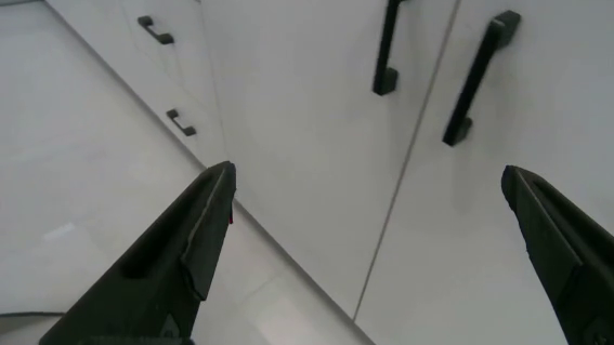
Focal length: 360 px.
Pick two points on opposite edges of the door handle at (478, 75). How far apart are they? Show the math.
Real size: about 10.3 cm
Edge pixels: (447, 143), (509, 11)
Apparent size = sqrt((509 - 447)^2 + (143 - 11)^2) = 146 px
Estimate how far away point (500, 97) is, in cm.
26.6
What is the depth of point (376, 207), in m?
0.449
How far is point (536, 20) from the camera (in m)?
0.226
